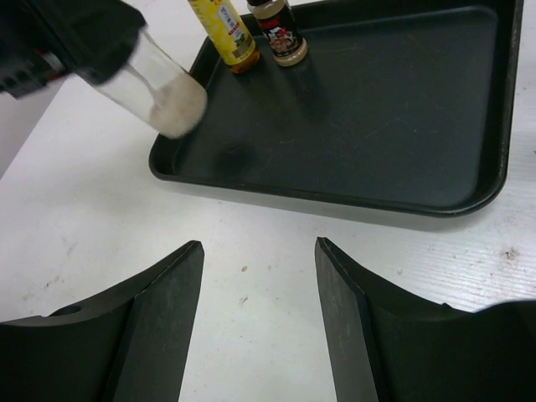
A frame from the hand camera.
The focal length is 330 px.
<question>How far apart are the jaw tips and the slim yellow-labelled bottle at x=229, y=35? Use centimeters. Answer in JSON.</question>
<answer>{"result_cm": 29.8}</answer>
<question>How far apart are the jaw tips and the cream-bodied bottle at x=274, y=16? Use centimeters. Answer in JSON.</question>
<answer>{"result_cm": 26.9}</answer>
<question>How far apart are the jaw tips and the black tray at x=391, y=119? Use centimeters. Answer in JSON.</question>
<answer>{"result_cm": 20.7}</answer>
